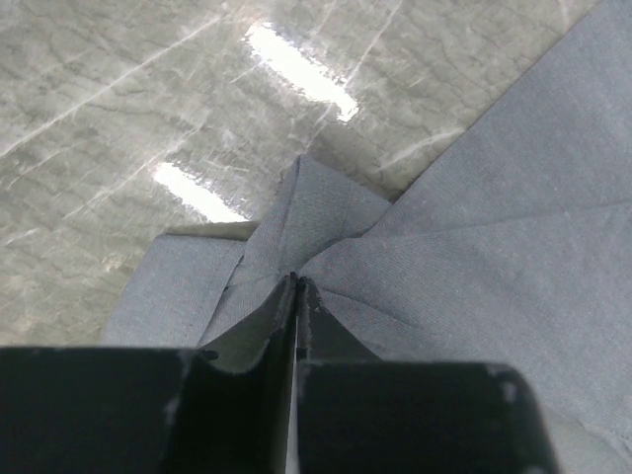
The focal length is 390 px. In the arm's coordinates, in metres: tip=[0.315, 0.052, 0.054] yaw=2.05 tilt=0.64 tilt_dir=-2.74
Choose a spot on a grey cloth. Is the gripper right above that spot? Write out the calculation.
Grey cloth: at (499, 262)
Going straight down, the gripper lands at: (298, 259)
Offset right in the image ≈ 0.098 m
Offset up in the image ≈ -0.002 m
Image right, in the arm's axes = (cos(yaw), sin(yaw)) = (cos(2.05), sin(2.05)) = (-0.461, 0.887)
Image up, in the arm's axes = (-sin(yaw), cos(yaw)) = (-0.887, -0.461)
Move = offset right × image right + offset up × image up = 0.098 × (-0.461, 0.887) + (-0.002) × (-0.887, -0.461) = (-0.043, 0.088) m
New position = tip + move = (0.315, 0.052) + (-0.043, 0.088) = (0.272, 0.140) m
Length of the move = √((-0.043)² + 0.088²) = 0.098 m
Lined up (within 0.02 m)? 0.098 ≥ 0.02, so no
